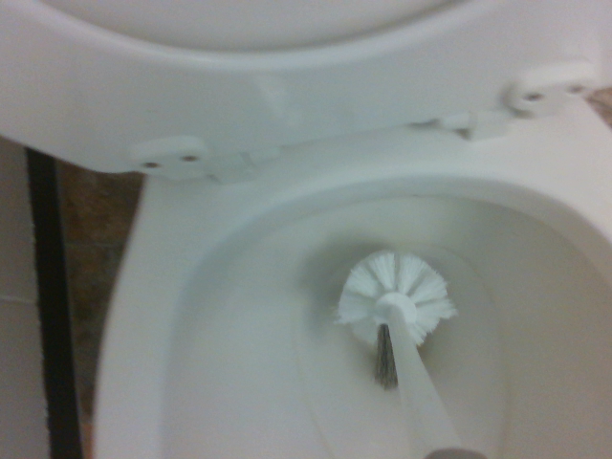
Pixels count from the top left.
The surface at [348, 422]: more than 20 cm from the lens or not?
yes
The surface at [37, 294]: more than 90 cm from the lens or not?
no
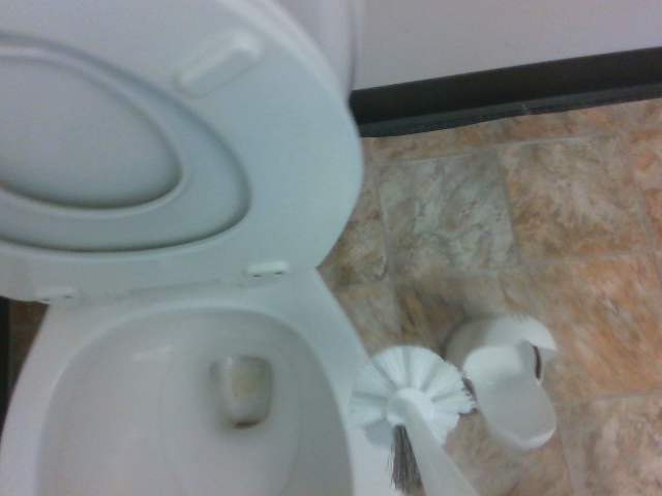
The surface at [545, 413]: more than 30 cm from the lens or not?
yes
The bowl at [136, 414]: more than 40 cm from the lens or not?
yes
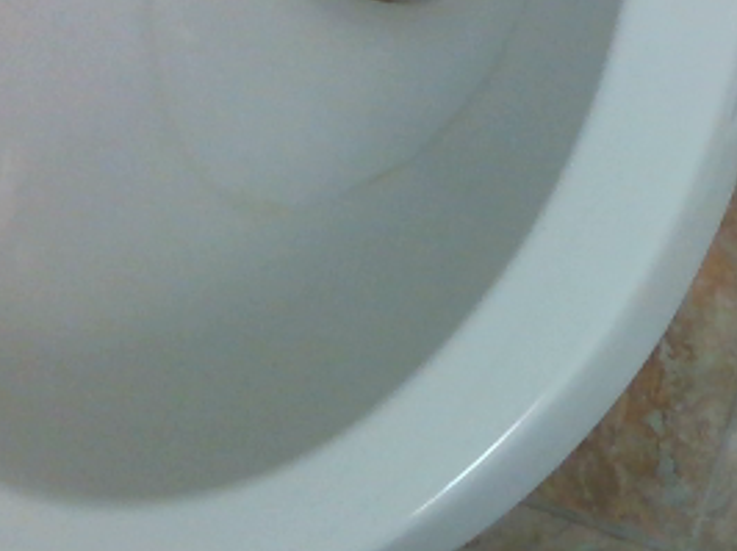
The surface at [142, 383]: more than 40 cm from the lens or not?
yes
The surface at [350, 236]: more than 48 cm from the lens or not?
yes
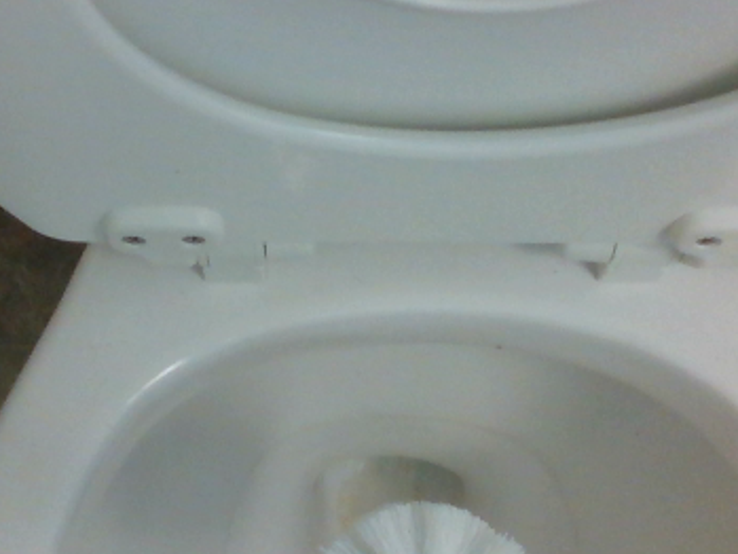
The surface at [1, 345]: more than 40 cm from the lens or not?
yes
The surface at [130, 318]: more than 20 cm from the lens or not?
yes
